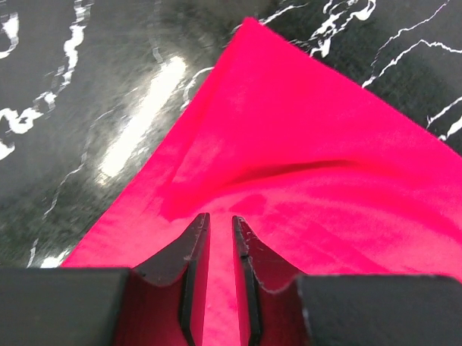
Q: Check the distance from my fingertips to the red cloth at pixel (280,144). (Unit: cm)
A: Estimated at 8.0 cm.
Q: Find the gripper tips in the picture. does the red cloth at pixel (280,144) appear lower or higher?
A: The red cloth at pixel (280,144) is higher in the picture.
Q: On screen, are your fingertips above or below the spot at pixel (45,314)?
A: In the photo, the fingertips are above the spot at pixel (45,314).
